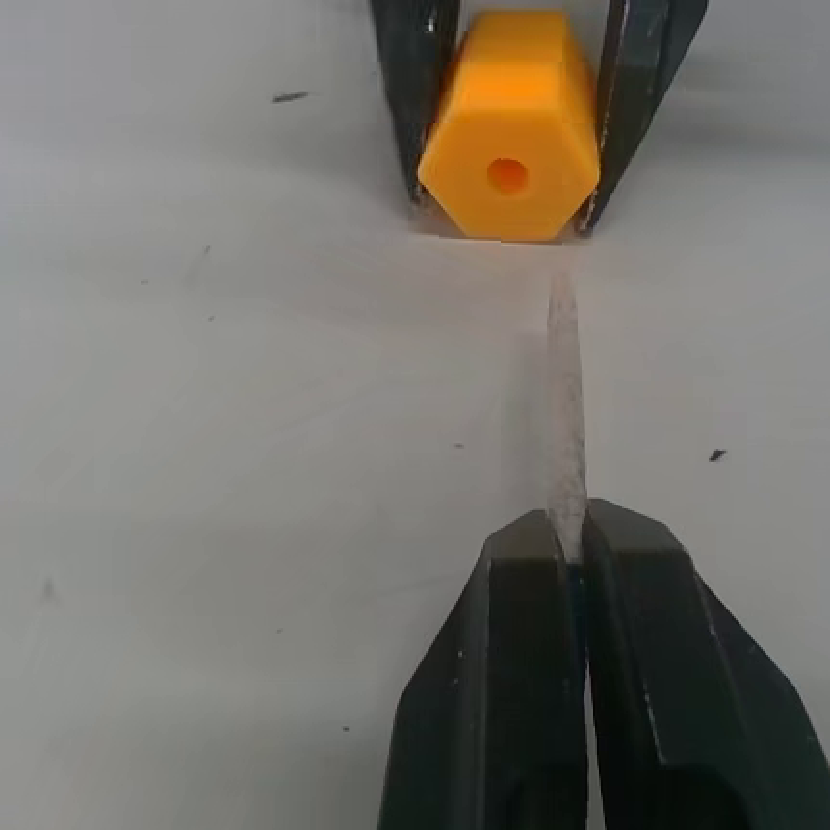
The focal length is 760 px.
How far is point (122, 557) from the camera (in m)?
0.113
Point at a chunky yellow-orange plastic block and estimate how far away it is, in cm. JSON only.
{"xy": [511, 153], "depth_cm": 12.7}
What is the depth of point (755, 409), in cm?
12.7
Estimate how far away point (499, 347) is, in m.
0.133
